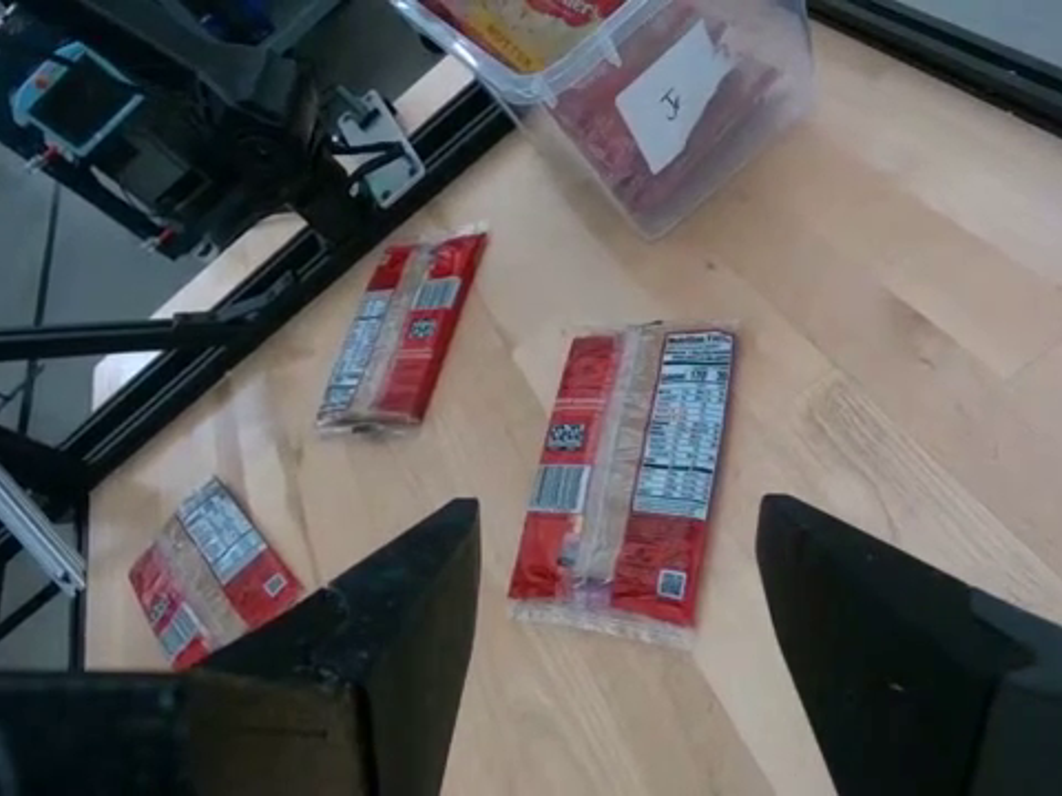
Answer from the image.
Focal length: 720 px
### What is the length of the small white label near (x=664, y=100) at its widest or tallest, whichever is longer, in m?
It's about 0.064 metres long.

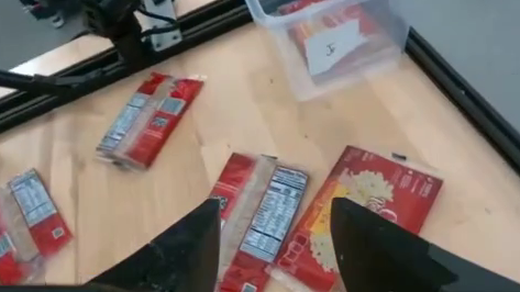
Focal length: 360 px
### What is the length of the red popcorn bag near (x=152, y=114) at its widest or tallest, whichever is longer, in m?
It's about 0.160 metres long.

